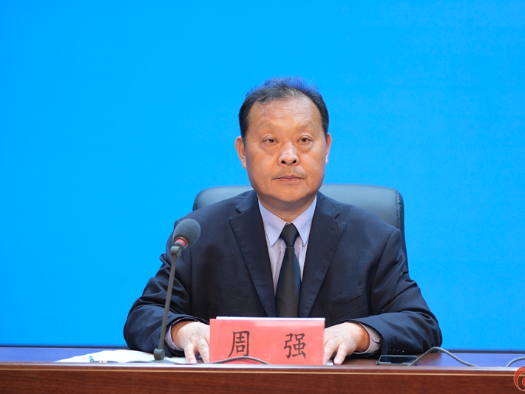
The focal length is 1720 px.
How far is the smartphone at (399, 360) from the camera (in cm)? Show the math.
Edges: (377, 359), (416, 359)
Physical span across the line of sight ≈ 7.0 cm
Apparent span = 416 − 377 = 39 px
Depth = focal length × physical span ÷ apparent span = 1720 × 7.0 ÷ 39 = 308.7 cm
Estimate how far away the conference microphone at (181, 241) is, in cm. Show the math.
Edges: (193, 219), (153, 356)
Physical span across the line of sight ≈ 25.5 cm
Apparent span = √((193 − 153)² + (356 − 219)²) = 143 px
Depth = focal length × physical span ÷ apparent span = 1720 × 25.5 ÷ 143 = 306.7 cm
